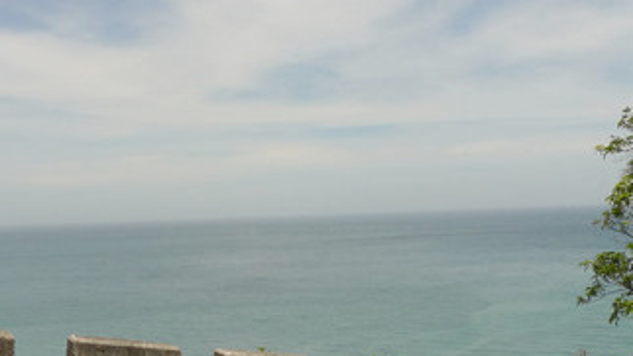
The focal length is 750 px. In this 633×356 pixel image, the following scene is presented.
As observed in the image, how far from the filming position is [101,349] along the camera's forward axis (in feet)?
20.5

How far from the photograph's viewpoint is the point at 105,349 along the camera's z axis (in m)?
6.25

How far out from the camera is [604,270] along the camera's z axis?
12.6 m

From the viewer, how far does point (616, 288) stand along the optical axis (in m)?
13.3

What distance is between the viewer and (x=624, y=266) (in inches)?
500
